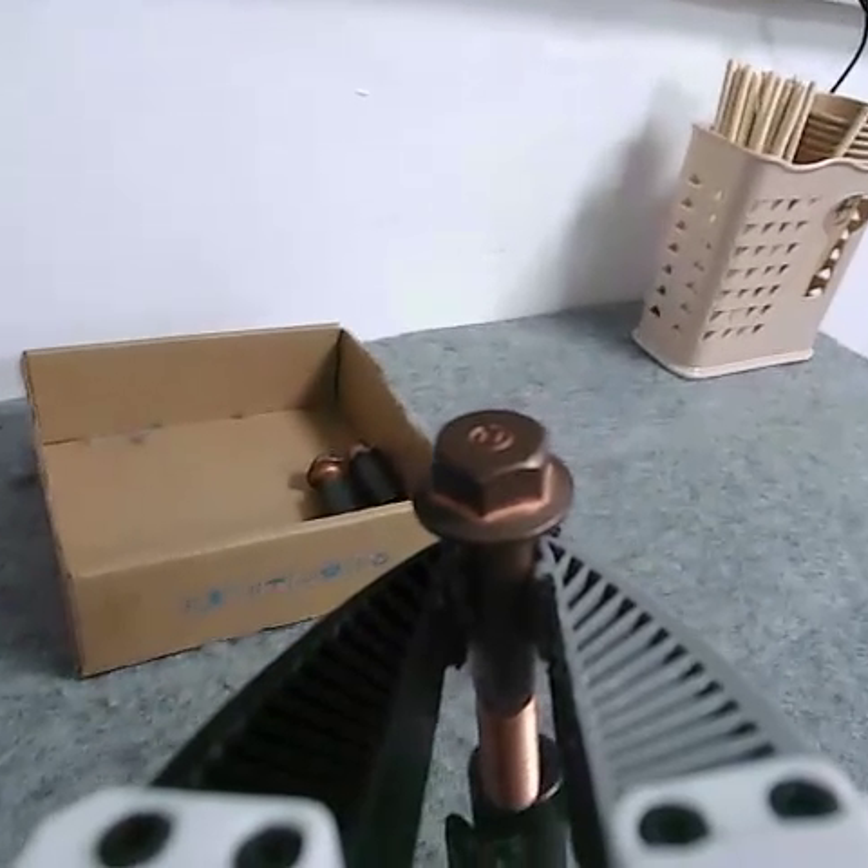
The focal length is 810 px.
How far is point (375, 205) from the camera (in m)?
0.48
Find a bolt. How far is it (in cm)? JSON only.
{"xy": [496, 472], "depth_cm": 10.3}
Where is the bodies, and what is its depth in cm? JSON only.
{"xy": [375, 478], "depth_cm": 39.2}
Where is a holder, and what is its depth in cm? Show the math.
Position in the image: (765, 252)
Edges: (729, 371), (790, 162)
Span in pixels = √((790 - 729)² + (371 - 162)²) = 218 px
Actual span ≈ 15.4 cm
Distance from the camera = focal length · actual span / span in pixels = 810 · 15.4 / 218 = 57.2 cm
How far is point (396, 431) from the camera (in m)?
0.40
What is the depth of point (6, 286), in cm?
38.9
